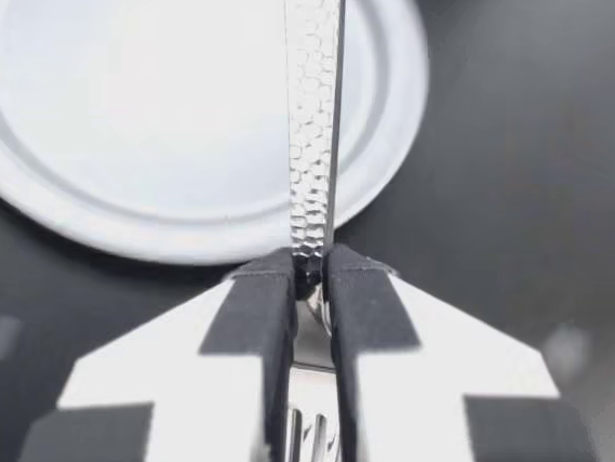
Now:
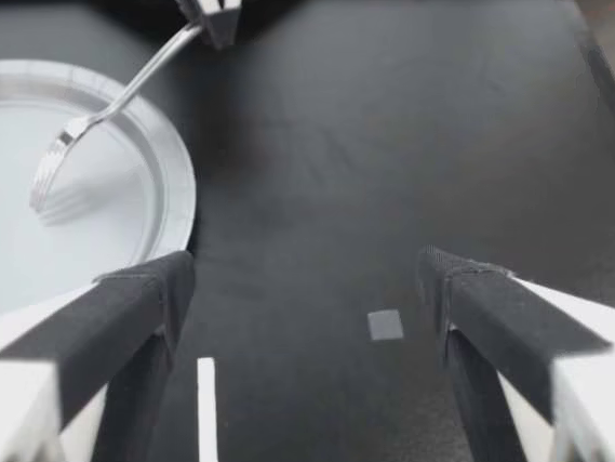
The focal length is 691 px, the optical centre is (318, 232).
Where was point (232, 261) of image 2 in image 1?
[428, 208]
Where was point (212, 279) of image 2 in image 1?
[401, 219]
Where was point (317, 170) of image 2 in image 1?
[543, 144]
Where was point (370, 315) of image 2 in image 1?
[557, 330]
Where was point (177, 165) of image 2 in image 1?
[406, 76]
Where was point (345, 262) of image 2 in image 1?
[546, 260]
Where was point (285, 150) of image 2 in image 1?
[515, 108]
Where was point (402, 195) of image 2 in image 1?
out of view
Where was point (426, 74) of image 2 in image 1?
out of view
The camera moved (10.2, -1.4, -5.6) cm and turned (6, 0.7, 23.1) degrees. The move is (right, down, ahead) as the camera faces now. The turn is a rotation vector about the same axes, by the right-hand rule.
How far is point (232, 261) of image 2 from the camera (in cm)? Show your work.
In image 1: (428, 208)
Lens distortion: small
Corrected for the turn = (428, 208) rotated by (-6, -0.7, -23.1) degrees = (416, 239)
Parallax in x = 416 - 232 = 184 px
Pixels from centre = 416 - 318 = 98 px
Depth = (focal length * move right - pixels from centre * move ahead) / parallax = (691 * 10.2 - 98 * (-5.6)) / 184 = (7048.2 - (-548.8)) / 184 = 7597 / 184 = 41.3 cm
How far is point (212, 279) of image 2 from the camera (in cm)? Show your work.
In image 1: (401, 219)
Lens distortion: small
Corrected for the turn = (401, 219) rotated by (-6, -0.7, -23.1) degrees = (395, 260)
Parallax in x = 395 - 212 = 183 px
Pixels from centre = 395 - 318 = 77 px
Depth = (focal length * move right - pixels from centre * move ahead) / parallax = (691 * 10.2 - 77 * (-5.6)) / 183 = (7048.2 - (-431.2)) / 183 = 7479.4 / 183 = 40.9 cm
